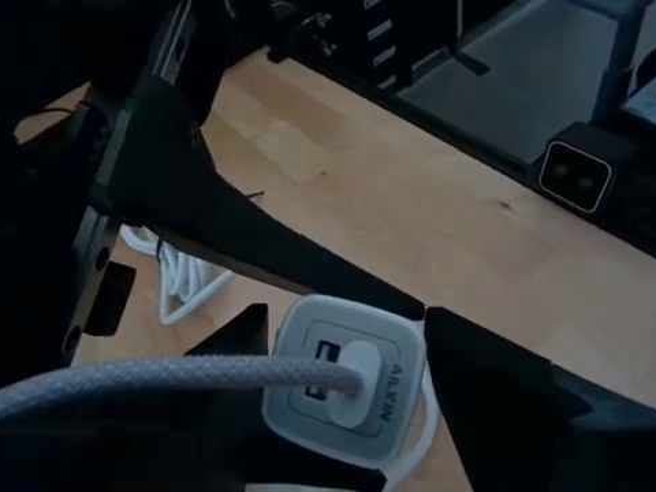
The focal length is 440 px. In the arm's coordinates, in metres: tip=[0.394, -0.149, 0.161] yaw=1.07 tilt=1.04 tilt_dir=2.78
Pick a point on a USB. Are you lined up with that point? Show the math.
USB: at (151, 380)
Where the gripper would land if lowered vertically: (396, 468)
Error right in the image: about -0.021 m
Error up in the image: about -0.030 m (measured parallel to the ground, though from here the point appears above the landing spot)
Image right, in the arm's axes = (cos(yaw), sin(yaw)) = (cos(1.07), sin(1.07)) = (0.480, 0.877)
Image up, in the arm's axes = (-sin(yaw), cos(yaw)) = (-0.877, 0.480)
Move = error right * image right + error up * image up = -0.021 * (0.480, 0.877) + (-0.030) * (-0.877, 0.480) = (0.016, -0.033) m
Goal = tip + move = (0.394, -0.149) + (0.016, -0.033) = (0.410, -0.182) m
Length of the move = sqrt(0.016^2 + (-0.033)^2) = 0.037 m
Lined up (within 0.02 m)? 0.037 >= 0.02, so no
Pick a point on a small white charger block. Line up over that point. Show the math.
Small white charger block: at (358, 321)
Where the gripper would land if lowered vertically: (396, 468)
Error right in the image: about 0.005 m (measured parallel to the ground, though from here the point appears left of the landing spot)
Error up in the image: about -0.010 m (measured parallel to the ground, though from here the point appears above the landing spot)
Image right, in the arm's axes = (cos(yaw), sin(yaw)) = (cos(1.07), sin(1.07)) = (0.480, 0.877)
Image up, in the arm's axes = (-sin(yaw), cos(yaw)) = (-0.877, 0.480)
Move = error right * image right + error up * image up = 0.005 * (0.480, 0.877) + (-0.010) * (-0.877, 0.480) = (0.011, 0.000) m
Goal = tip + move = (0.394, -0.149) + (0.011, 0.000) = (0.405, -0.149) m
Length of the move = sqrt(0.011^2 + 0.000^2) = 0.011 m
Lined up already (within 0.02 m)? 0.011 < 0.02, so yes
